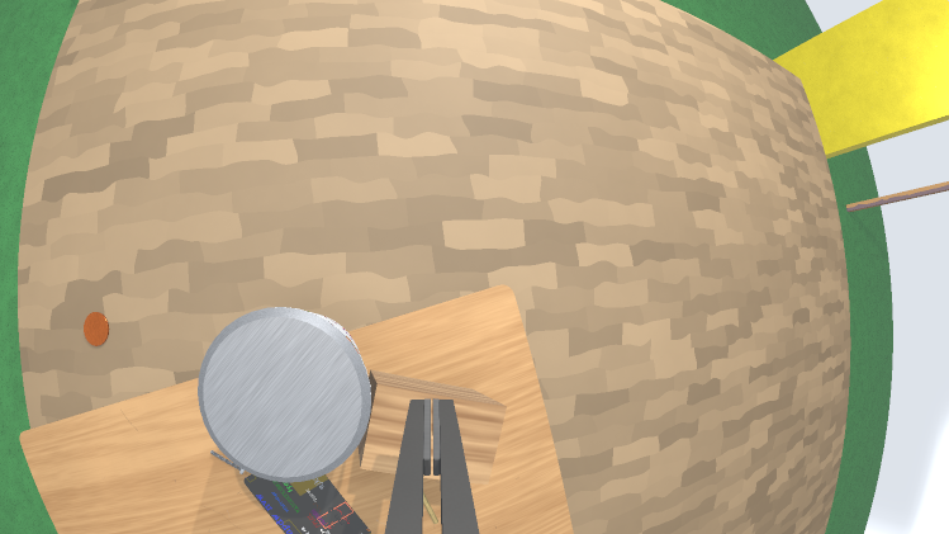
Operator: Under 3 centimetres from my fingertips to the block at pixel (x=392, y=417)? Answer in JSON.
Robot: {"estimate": false}
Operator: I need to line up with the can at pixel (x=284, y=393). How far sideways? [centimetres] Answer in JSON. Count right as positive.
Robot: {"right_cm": -5.8}
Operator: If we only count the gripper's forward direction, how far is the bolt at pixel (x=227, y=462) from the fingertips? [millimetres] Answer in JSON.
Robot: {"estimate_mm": 49}
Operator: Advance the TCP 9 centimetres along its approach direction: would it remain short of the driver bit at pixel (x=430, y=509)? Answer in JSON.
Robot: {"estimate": false}
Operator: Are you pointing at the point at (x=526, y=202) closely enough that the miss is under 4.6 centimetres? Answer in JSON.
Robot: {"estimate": false}
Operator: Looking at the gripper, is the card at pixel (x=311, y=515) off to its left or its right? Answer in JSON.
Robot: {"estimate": "left"}
